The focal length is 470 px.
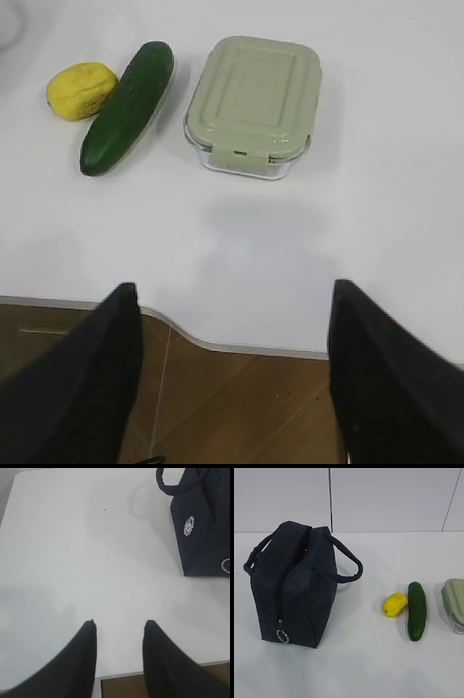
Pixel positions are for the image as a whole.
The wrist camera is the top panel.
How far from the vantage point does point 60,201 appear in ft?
1.307

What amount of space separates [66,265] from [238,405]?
82.4 cm

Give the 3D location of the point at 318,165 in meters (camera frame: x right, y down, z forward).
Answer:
(0.079, -0.060, 0.428)

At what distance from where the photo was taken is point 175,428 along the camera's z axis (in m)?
1.069

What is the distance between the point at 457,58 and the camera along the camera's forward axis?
1.673 ft

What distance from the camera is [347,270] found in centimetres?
37.3

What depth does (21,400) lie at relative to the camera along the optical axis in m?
0.073

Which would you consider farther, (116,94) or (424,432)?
(116,94)

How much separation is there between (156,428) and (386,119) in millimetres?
875

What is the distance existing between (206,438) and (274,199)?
0.814m

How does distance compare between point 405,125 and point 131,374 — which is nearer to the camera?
point 131,374

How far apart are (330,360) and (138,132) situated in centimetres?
33.6

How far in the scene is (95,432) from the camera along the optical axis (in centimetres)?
8.8

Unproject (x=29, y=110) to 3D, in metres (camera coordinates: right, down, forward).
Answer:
(-0.192, -0.115, 0.450)

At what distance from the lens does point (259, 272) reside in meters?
0.371

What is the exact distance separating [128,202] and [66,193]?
52 millimetres

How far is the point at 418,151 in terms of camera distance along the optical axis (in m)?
0.440

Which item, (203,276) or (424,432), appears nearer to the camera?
(424,432)

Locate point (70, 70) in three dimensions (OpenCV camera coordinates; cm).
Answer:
(-14.9, -14.9, 43.6)

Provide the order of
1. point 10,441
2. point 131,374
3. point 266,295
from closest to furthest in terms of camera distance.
point 10,441 → point 131,374 → point 266,295

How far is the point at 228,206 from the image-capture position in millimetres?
402

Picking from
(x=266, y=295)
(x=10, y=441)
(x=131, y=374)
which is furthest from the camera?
(x=266, y=295)
